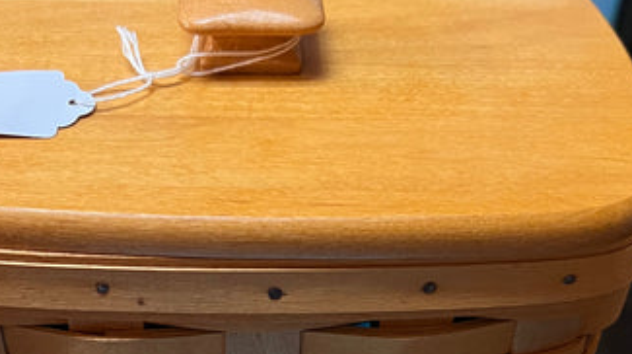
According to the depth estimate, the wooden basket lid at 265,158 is 376 millimetres from the camera.
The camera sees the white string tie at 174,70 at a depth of 408 millimetres.
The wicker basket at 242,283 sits 370 millimetres from the camera.
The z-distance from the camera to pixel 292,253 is 364 millimetres.
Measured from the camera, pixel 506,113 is 393 millimetres away.
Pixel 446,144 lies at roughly 381 millimetres from the camera.
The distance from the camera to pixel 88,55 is 418 millimetres.
